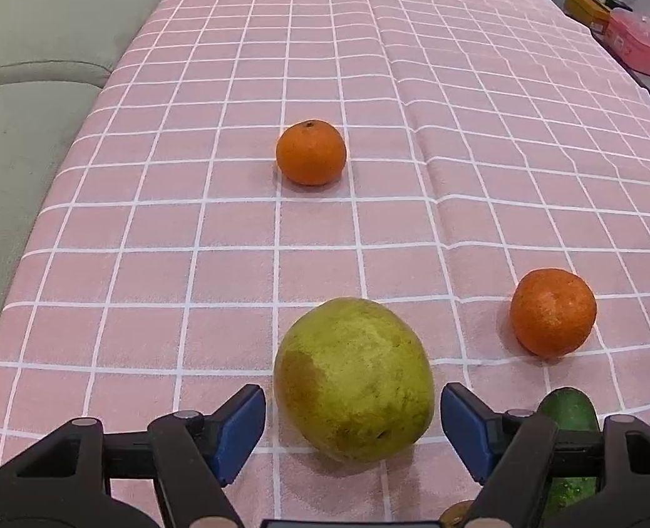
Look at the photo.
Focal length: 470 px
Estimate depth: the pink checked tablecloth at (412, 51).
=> 43.4 cm
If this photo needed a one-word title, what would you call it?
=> Produce
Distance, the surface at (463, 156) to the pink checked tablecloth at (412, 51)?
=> 17.4 cm
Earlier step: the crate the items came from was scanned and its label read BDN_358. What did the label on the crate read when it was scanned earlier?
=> The crate's label read BDN_358.
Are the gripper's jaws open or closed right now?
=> The gripper is open, with its jaws apart.
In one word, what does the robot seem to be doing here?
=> Grasping
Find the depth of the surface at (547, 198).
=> 30.9 cm
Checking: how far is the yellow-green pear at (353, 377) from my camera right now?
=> 15.7 cm
